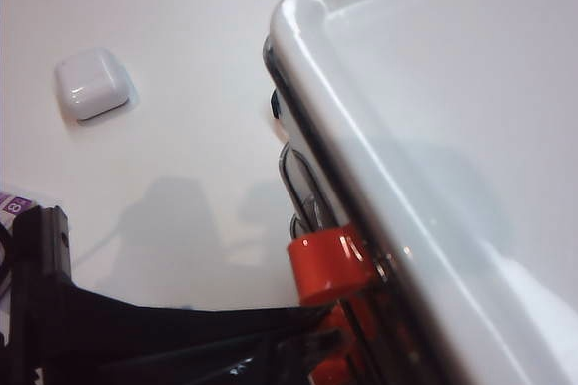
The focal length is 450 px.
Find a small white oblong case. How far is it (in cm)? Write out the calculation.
Position in the image: (91, 83)
Edges: (57, 96), (123, 69)
Apparent span = sqrt((123 - 57)^2 + (96 - 69)^2) = 71 px
Physical span ≈ 4.7 cm
Depth = focal length * physical span / apparent span = 450 * 4.7 / 71 = 29.8 cm
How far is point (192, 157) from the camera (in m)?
0.297
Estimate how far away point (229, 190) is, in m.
0.281
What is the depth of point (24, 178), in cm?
29.6
